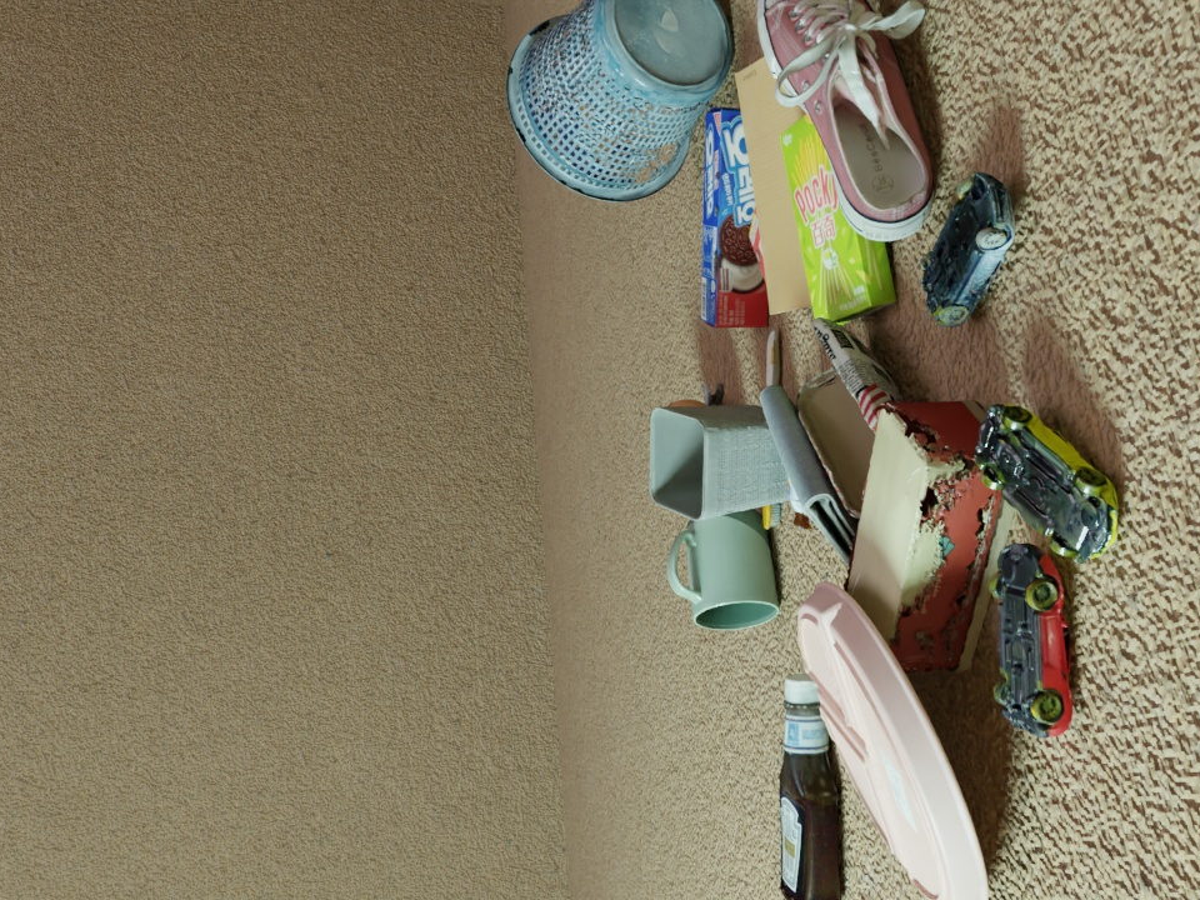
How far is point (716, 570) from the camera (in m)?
1.074
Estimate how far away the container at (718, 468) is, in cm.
103.3
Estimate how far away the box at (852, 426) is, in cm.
81.8
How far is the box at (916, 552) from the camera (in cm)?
72.4
